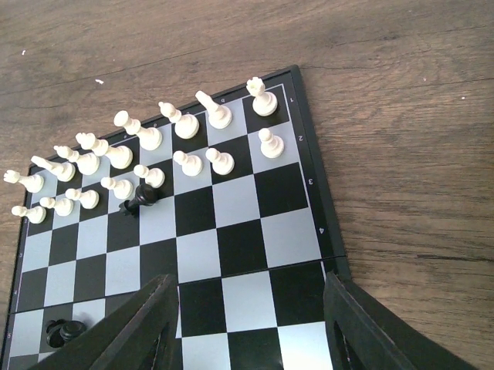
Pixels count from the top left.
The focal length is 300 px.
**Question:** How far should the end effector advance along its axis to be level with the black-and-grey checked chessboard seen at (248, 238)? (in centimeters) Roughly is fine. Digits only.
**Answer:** 9

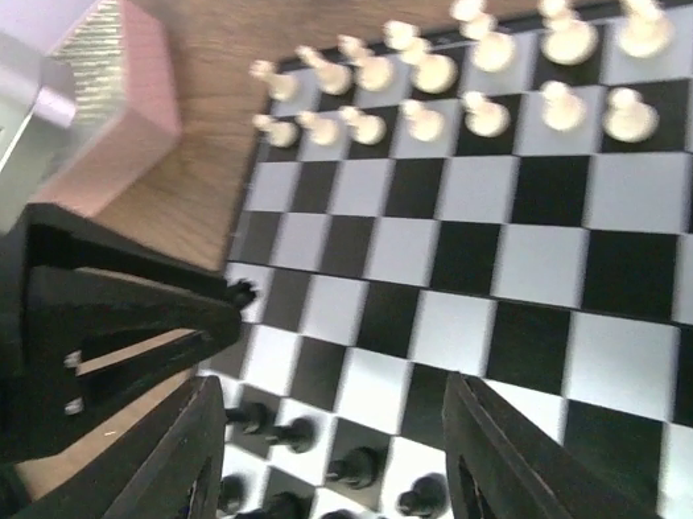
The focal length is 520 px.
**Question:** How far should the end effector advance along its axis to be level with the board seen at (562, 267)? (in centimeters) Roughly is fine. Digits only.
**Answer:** 10

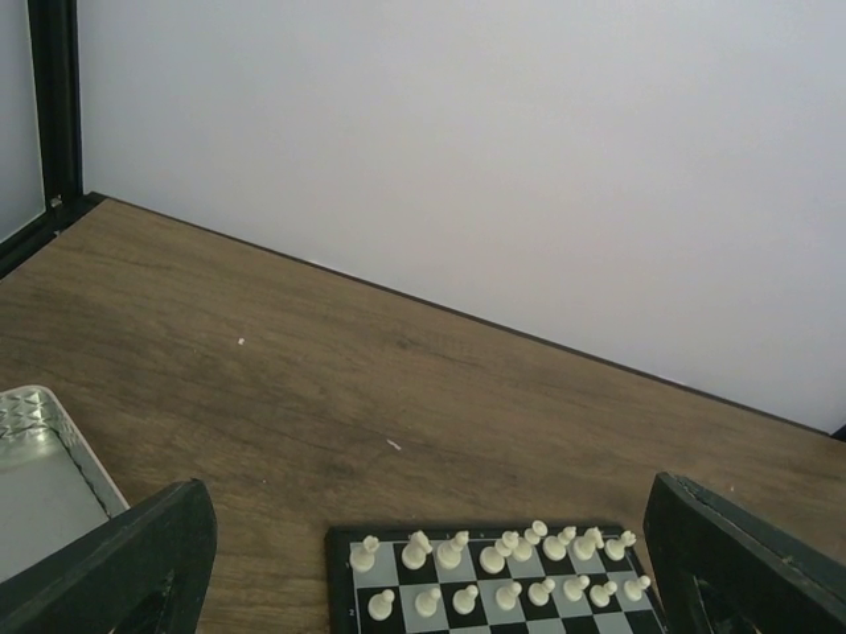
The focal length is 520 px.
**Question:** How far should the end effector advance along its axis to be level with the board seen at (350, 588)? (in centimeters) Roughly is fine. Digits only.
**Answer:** 17

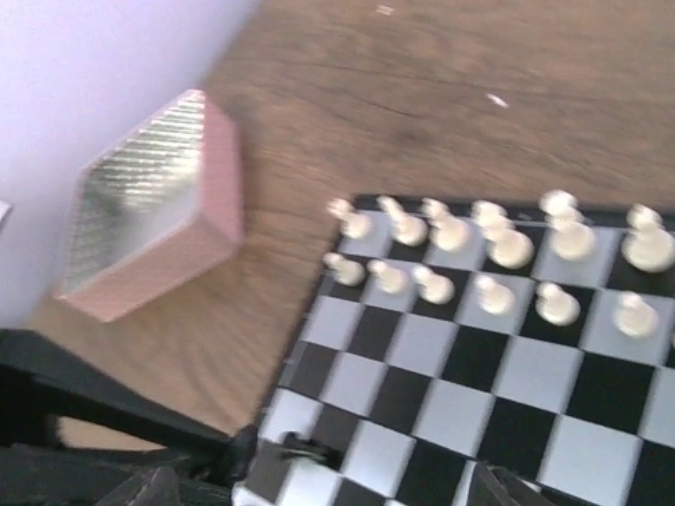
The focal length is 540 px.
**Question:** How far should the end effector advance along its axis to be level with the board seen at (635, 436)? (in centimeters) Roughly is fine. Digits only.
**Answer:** 11

